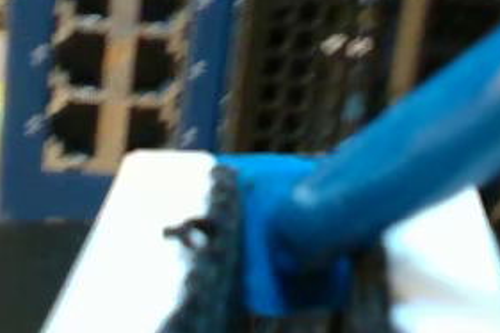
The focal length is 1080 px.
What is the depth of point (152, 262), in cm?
8.8
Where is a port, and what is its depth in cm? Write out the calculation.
Location: (155, 66)
Edge pixels: (153, 40), (153, 91)
Span in the image = 91 - 40 = 51 px
Physical span ≈ 1.1 cm
Depth = focal length × physical span / span in the image = 1080 × 1.1 / 51 = 23.3 cm
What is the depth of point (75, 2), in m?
0.219
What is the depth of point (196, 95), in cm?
22.8
